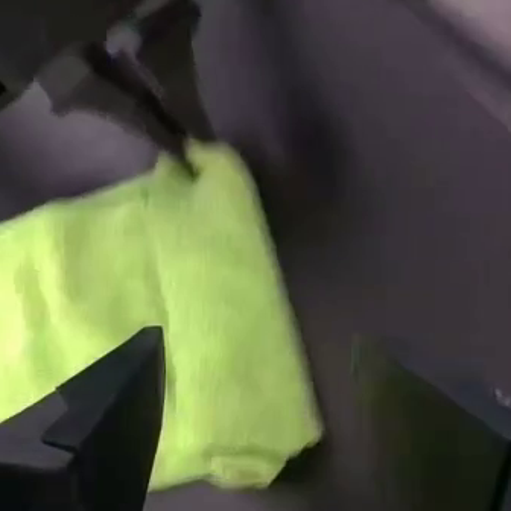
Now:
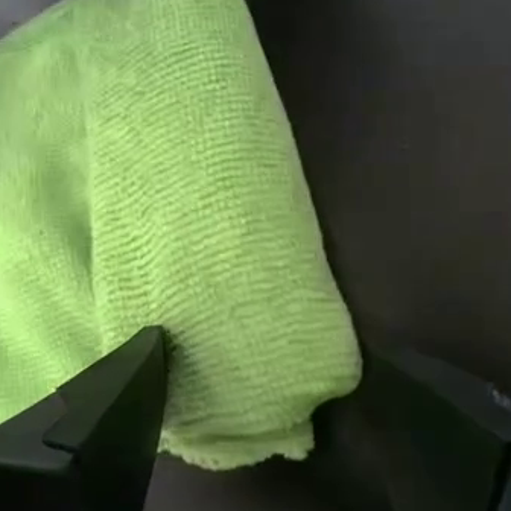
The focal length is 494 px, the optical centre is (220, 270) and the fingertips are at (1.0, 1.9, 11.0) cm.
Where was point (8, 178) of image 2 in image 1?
[95, 294]
